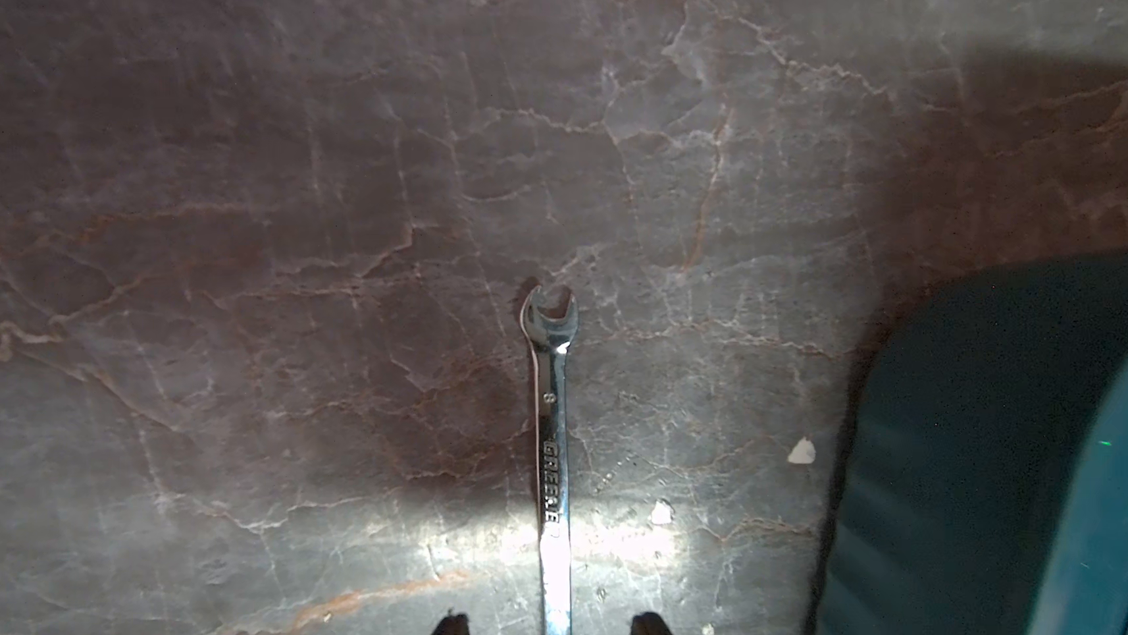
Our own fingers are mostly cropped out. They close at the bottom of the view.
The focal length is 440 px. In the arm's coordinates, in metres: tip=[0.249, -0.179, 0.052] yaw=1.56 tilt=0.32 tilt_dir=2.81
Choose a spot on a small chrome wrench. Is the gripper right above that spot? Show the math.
Small chrome wrench: at (551, 333)
Spot straight below the gripper: (537, 537)
Error right in the image: about 0.005 m
Error up in the image: about 0.058 m
Image right, in the arm's axes = (cos(yaw), sin(yaw)) = (cos(1.56), sin(1.56)) = (0.011, 1.000)
Image up, in the arm's axes = (-sin(yaw), cos(yaw)) = (-1.000, 0.011)
Move = error right * image right + error up * image up = 0.005 * (0.011, 1.000) + 0.058 * (-1.000, 0.011) = (-0.058, 0.006) m
New position = tip + move = (0.249, -0.179) + (-0.058, 0.006) = (0.191, -0.173) m
Length of the move = sqrt((-0.058)^2 + 0.006^2) = 0.058 m
Lined up (within 0.02 m)? 0.058 >= 0.02, so no
